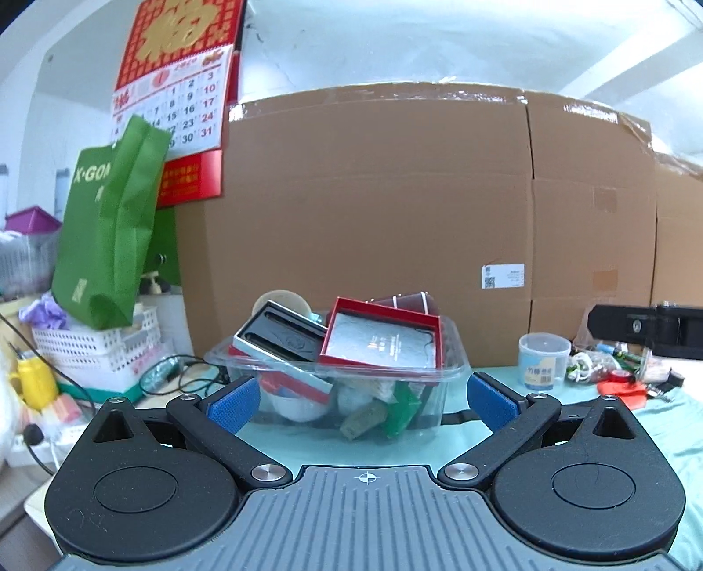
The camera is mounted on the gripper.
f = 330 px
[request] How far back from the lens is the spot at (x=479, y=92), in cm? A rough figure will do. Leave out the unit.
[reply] 45
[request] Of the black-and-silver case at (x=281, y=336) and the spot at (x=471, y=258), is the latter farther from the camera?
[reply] yes
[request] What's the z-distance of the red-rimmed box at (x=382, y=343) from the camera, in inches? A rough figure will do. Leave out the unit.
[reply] 15
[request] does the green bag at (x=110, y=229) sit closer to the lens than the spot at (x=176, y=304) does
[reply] yes
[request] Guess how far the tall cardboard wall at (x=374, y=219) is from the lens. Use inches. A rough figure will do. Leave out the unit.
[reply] 21
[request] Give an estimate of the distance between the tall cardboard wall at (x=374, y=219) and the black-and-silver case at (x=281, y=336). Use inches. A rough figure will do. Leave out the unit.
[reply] 9
